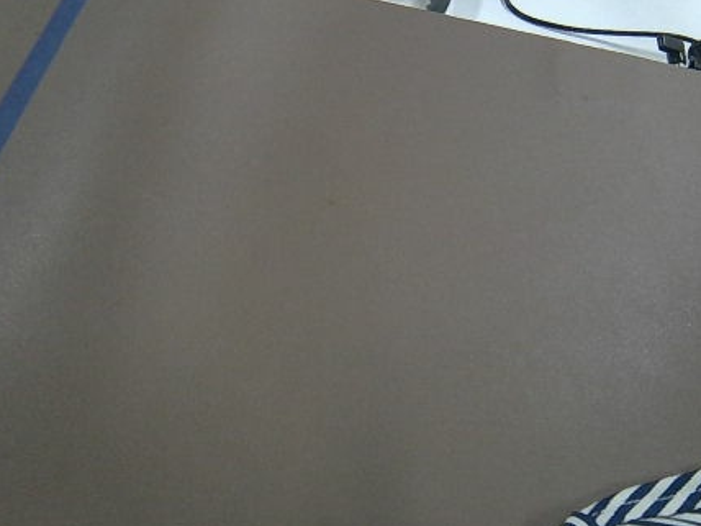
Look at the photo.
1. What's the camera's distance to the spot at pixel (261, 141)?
The camera is 29.5 centimetres from the spot at pixel (261, 141).
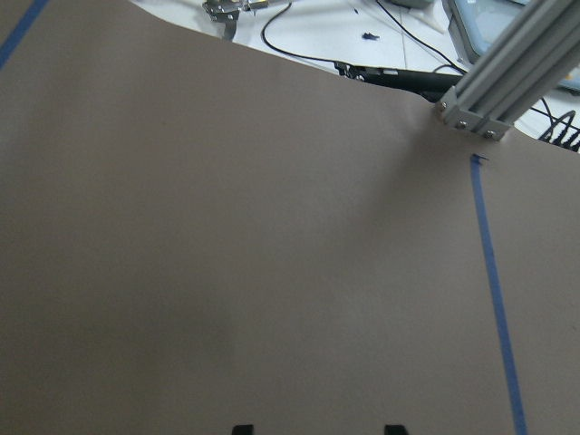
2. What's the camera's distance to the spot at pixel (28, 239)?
The camera is 23.9 centimetres from the spot at pixel (28, 239).
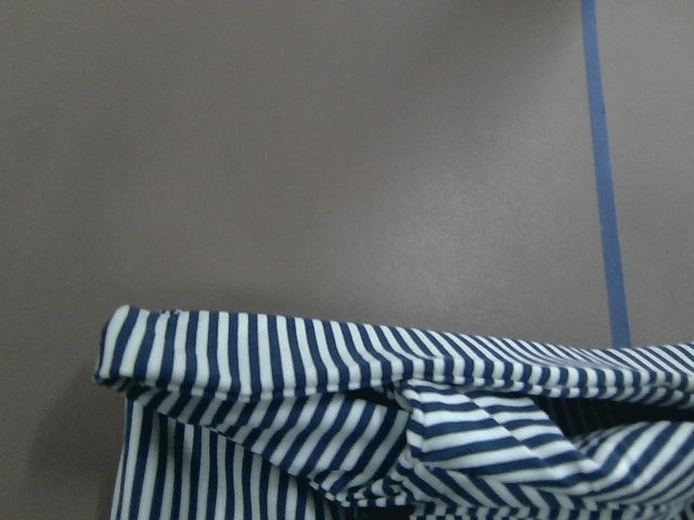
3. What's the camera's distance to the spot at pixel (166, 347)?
The camera is 16.0 centimetres from the spot at pixel (166, 347).
